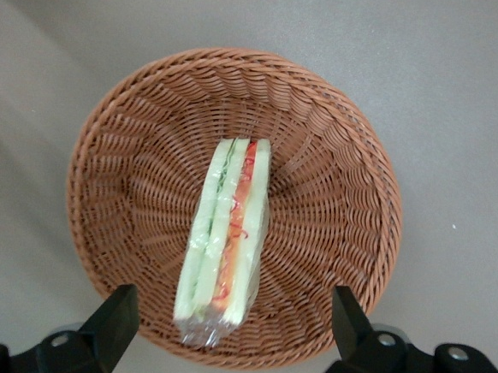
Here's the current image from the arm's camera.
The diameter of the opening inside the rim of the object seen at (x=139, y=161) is 27.3 centimeters.
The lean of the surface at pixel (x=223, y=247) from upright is 47°.
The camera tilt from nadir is 18°.
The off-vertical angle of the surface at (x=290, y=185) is 88°.
